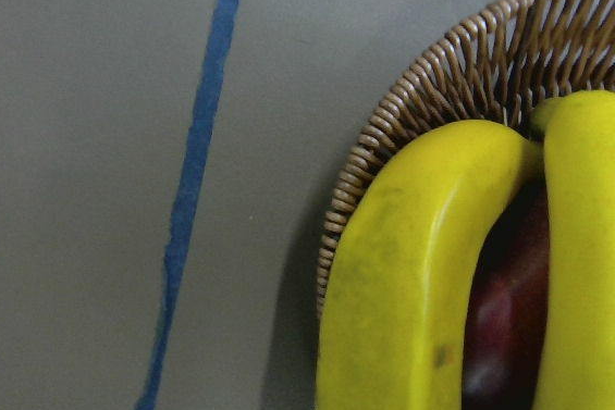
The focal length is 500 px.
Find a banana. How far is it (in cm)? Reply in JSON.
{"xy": [413, 237], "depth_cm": 15.2}
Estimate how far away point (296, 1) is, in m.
0.219
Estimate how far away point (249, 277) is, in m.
0.218
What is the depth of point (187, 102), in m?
0.216
